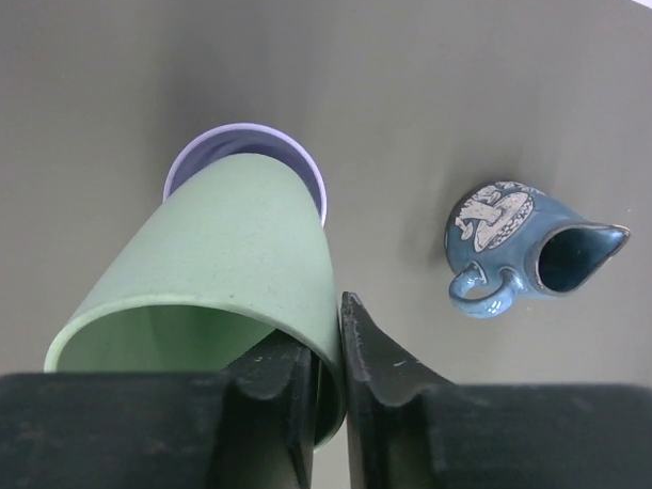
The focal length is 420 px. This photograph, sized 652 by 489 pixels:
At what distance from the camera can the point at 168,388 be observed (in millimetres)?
34

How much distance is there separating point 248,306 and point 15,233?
264 millimetres

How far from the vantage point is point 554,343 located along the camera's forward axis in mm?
388

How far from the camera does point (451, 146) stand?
32.5 cm

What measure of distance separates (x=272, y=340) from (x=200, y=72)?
237 mm

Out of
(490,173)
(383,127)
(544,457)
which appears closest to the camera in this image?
(544,457)

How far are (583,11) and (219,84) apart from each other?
11.26 inches

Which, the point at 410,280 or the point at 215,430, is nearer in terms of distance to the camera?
the point at 215,430

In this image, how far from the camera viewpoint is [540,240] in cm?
26.8

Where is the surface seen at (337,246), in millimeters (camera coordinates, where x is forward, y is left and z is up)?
(324, -9, -1)

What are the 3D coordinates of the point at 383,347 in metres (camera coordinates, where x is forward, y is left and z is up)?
(0.094, -0.013, -0.023)

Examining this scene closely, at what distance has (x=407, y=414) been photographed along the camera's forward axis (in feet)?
0.138

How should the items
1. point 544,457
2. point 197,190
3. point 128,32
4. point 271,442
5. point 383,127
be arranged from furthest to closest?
point 383,127, point 128,32, point 197,190, point 271,442, point 544,457

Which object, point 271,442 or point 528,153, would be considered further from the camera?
point 528,153

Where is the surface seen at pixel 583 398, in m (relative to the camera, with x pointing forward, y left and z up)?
(0.032, -0.020, -0.012)

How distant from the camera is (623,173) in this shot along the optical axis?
0.363m

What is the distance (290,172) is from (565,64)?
0.279m

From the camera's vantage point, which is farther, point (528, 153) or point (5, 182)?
point (528, 153)

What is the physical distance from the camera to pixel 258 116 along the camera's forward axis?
29.2cm

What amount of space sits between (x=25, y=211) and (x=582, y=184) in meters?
0.430

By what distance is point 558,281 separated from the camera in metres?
0.286

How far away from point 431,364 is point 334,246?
14.2 cm

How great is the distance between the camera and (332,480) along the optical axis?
1.215ft
